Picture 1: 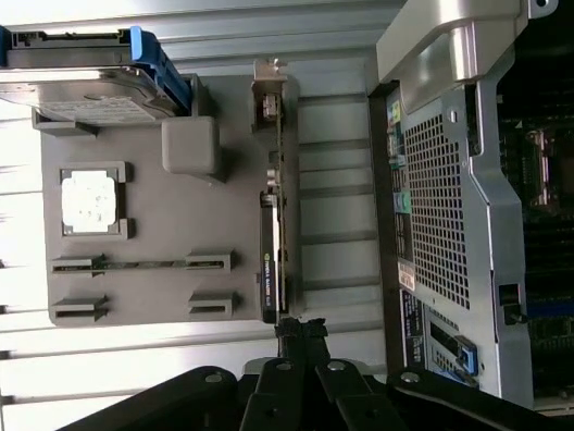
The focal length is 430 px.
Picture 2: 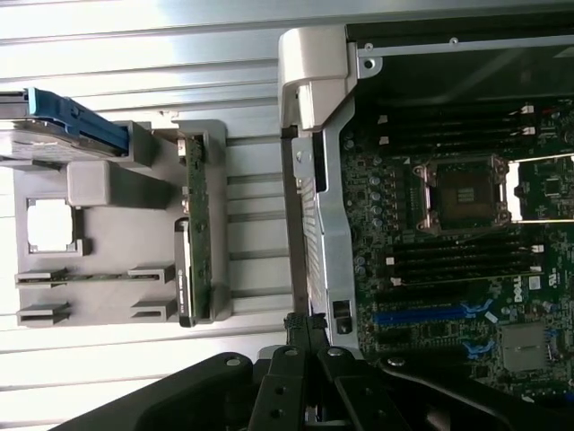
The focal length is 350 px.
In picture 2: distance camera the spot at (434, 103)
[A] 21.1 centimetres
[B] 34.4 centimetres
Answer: B
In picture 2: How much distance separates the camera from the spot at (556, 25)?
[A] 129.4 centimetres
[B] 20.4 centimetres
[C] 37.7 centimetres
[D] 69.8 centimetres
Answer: B
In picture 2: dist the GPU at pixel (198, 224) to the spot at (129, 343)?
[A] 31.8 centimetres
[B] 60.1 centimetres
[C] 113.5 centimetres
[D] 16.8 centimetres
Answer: D
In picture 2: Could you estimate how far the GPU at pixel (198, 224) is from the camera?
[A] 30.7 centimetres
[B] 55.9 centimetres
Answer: A
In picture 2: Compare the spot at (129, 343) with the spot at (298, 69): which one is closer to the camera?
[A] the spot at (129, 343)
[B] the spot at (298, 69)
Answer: B
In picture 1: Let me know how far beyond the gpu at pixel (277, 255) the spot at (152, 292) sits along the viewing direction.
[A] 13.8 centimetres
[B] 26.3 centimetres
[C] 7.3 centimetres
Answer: C
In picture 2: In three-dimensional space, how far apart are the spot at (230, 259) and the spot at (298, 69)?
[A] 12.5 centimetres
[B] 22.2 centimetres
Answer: B
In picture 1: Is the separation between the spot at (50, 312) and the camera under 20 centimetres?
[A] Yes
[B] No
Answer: B
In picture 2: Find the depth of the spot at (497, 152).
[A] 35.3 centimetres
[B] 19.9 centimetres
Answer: A
